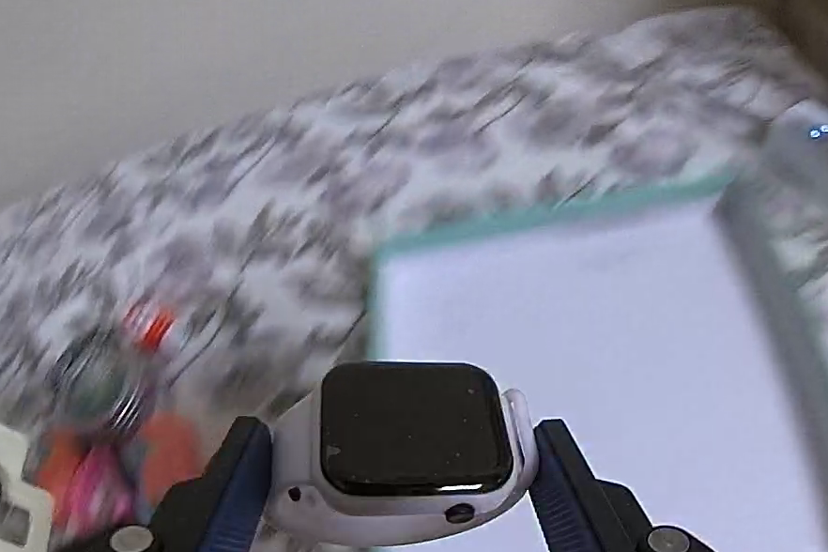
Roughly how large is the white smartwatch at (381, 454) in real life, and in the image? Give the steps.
Real size ≈ 5.1 cm
Endpoints: (274, 454), (536, 454)
Apparent size = 536 - 274 = 262 px
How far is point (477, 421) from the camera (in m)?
0.107
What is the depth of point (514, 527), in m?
0.253
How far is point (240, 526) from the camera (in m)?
0.093
